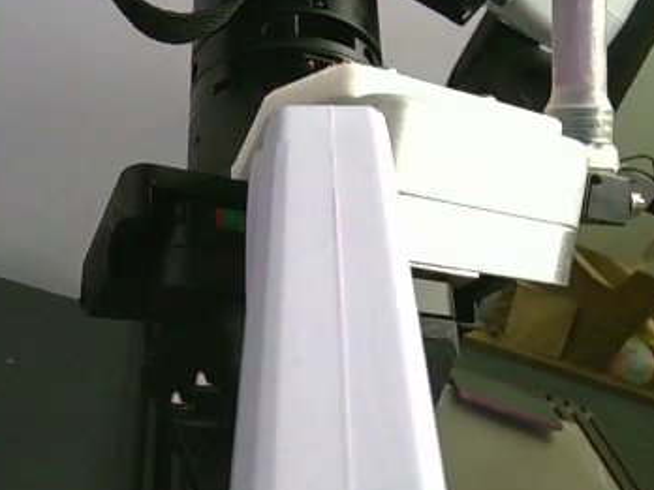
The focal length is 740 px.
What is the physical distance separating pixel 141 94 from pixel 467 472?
480mm

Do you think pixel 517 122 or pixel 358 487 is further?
pixel 517 122

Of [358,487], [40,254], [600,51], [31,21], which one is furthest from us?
[40,254]

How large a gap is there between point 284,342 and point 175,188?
0.094m

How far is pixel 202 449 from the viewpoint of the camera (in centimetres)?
18.2

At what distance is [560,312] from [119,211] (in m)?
3.216

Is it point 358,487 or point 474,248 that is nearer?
point 358,487

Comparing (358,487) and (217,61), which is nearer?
(358,487)

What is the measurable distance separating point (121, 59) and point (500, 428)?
22.12 inches

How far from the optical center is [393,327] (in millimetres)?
73

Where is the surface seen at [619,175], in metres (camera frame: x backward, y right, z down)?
(-0.133, 0.051, -0.012)

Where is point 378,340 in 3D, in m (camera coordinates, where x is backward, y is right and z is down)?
(-0.071, 0.005, 0.009)

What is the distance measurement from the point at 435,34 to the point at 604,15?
1.851 feet

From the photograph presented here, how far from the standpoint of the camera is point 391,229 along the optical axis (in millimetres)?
84

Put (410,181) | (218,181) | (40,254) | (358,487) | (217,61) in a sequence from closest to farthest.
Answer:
1. (358,487)
2. (410,181)
3. (218,181)
4. (217,61)
5. (40,254)

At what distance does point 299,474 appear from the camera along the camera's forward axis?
0.059 metres

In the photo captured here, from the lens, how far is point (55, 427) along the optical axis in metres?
0.539

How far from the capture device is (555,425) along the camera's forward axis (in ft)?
2.910

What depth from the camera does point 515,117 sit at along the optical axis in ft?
0.384

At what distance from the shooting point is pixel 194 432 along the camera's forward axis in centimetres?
18.4

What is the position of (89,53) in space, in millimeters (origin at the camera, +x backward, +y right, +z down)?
(-656, -208, -166)

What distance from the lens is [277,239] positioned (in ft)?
0.268

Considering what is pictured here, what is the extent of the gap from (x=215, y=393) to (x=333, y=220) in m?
0.108
